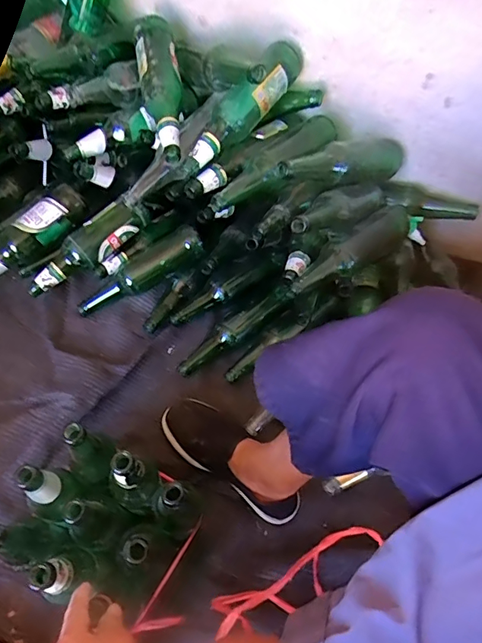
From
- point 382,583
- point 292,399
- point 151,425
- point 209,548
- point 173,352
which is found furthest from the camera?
point 173,352

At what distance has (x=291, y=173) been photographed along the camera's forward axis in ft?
2.324

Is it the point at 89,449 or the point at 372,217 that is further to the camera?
the point at 372,217

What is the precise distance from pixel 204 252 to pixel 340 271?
250mm

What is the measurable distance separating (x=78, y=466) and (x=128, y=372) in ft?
0.811

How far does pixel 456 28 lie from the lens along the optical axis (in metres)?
0.681

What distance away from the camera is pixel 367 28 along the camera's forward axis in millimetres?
743

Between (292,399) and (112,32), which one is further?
(112,32)

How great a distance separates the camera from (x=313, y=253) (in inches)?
29.98

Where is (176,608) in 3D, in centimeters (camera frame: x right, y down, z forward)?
(-9.2, 41.0, 60.5)

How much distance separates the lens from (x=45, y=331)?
2.614 ft

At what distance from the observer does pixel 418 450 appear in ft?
1.155

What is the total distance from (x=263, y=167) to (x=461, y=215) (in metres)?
0.365

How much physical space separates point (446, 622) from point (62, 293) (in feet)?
2.617

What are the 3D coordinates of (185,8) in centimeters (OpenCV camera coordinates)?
(-9.9, -53.1, 83.7)

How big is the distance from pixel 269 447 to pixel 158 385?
10.16 inches

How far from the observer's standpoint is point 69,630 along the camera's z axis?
374 millimetres

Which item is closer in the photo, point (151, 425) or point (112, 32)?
point (151, 425)

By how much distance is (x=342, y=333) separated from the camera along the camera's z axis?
0.420m

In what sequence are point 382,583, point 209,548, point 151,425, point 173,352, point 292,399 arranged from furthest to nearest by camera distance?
point 173,352
point 151,425
point 209,548
point 292,399
point 382,583

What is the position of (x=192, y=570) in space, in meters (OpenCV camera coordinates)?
(-0.075, 0.380, 0.651)

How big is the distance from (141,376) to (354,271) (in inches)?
16.07

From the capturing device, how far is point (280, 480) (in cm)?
64.3
